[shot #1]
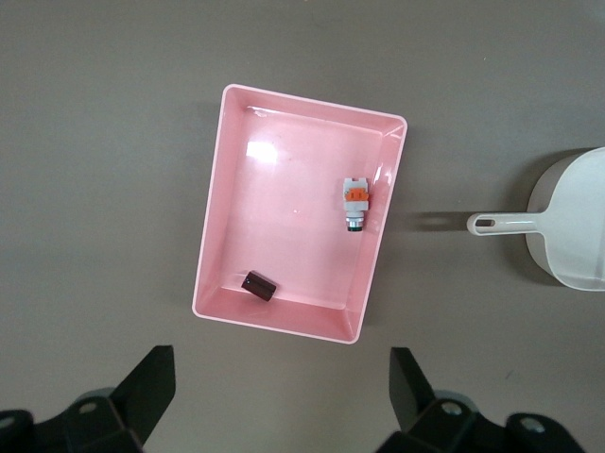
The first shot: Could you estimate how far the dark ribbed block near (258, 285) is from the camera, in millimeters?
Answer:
Close to 598 millimeters.
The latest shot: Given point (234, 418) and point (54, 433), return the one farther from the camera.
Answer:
Point (234, 418), by depth.
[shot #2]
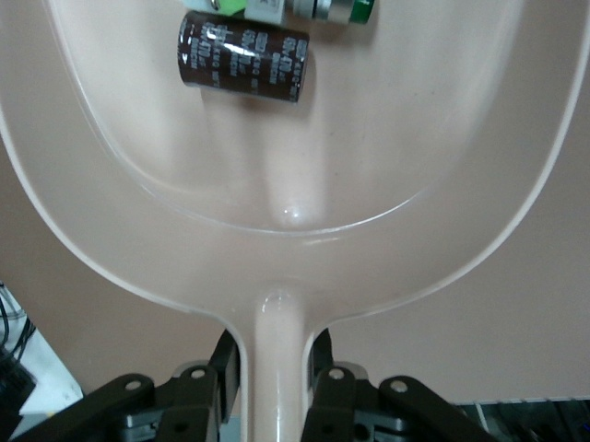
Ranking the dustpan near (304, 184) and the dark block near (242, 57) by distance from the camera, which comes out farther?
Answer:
The dustpan is deeper.
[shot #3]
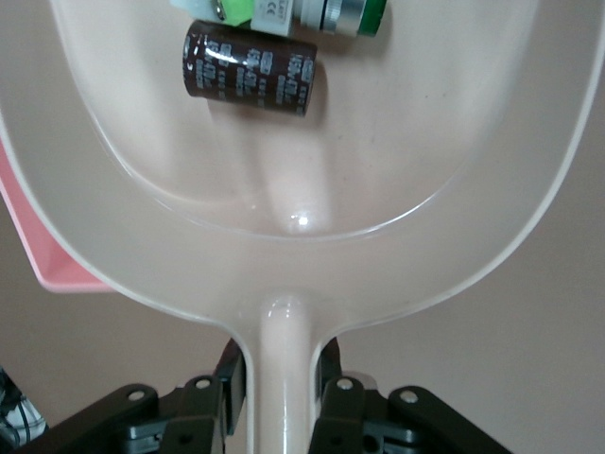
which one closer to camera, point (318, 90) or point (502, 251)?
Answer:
Going with point (502, 251).
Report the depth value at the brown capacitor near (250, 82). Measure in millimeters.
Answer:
It's about 155 millimeters away.
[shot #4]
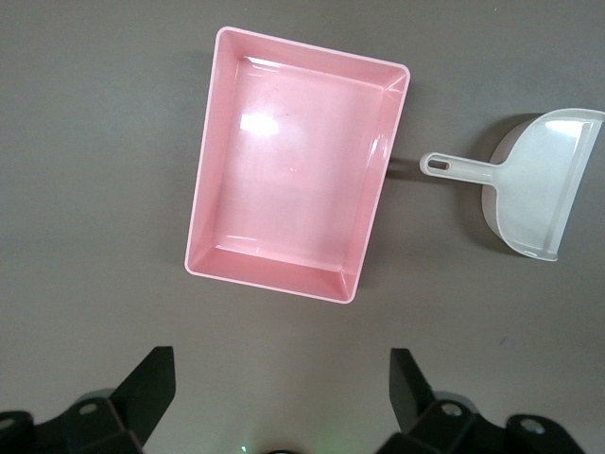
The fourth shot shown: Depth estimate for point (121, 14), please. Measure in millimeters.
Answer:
Approximately 522 millimeters.
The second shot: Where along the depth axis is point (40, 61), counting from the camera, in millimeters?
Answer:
It's roughly 146 millimeters from the lens.
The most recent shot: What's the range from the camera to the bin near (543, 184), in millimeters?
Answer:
I'd estimate 574 millimeters.
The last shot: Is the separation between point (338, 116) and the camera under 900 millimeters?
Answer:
yep
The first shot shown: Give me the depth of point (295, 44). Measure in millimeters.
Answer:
Roughly 551 millimeters.
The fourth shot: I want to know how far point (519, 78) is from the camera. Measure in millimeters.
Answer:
545 millimeters from the camera.
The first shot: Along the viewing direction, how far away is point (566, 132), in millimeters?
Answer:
The camera is 573 millimeters from point (566, 132).
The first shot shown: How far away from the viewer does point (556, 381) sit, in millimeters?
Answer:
About 646 millimeters from the camera.
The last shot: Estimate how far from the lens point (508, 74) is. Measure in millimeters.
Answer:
That's 543 millimeters.
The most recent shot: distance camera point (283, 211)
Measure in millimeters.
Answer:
Its depth is about 585 millimeters.
